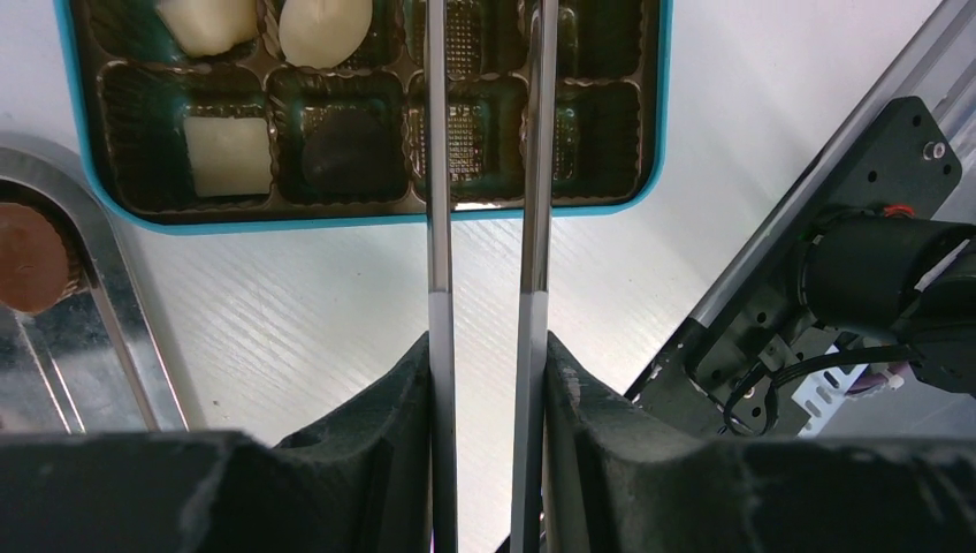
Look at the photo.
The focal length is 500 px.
- Going 70 mm along the direction the fingers point: short of the round brown disc still?
- Nope
- How far forward must the end effector still travel before its fingertips draw even with the chocolate at (347, 152)? I need it in mm.
- 76 mm forward.
- How big is the sideways gap from the hand to the round brown disc, and which way? I need it in mm.
- 157 mm left, more or less.
- Align with the tray at (144, 86): left or right?
- Pretty sure it's left.
- Looking at the image, is the chocolate at (347, 152) situated on the gripper's left or right?
- My answer: left.
